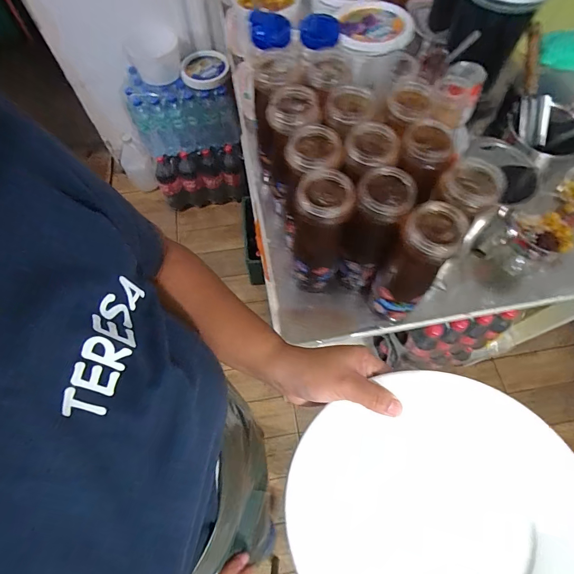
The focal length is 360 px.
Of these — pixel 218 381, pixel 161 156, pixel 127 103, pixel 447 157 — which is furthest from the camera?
pixel 161 156

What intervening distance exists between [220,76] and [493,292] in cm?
111.7

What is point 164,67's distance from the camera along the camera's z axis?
127.2 cm

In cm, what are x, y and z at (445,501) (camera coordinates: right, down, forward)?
(14.4, 19.6, 32.8)

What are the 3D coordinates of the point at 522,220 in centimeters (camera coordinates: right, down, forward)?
(43.0, -12.1, 65.6)

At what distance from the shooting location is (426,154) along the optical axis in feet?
1.650

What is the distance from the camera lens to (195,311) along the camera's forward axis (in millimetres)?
379

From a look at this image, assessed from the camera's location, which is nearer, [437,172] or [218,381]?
[218,381]

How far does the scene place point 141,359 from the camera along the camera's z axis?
0.228m

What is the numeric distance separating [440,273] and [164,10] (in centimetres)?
126.9

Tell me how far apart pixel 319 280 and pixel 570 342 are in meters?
1.409

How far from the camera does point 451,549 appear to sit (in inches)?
12.47

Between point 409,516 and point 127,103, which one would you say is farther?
point 127,103

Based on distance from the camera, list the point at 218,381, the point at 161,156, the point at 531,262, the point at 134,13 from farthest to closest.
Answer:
the point at 161,156
the point at 134,13
the point at 531,262
the point at 218,381

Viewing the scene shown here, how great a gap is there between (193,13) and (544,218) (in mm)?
1279

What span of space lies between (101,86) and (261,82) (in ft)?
3.444

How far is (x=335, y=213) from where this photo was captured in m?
0.461

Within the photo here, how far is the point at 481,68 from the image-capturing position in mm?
743

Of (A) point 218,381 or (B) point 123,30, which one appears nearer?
(A) point 218,381

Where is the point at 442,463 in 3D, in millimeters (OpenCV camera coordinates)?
(143, 163, 331)

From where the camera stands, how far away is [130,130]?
139.3 cm

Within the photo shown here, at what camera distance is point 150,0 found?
46.70 inches

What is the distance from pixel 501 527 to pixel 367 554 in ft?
0.392
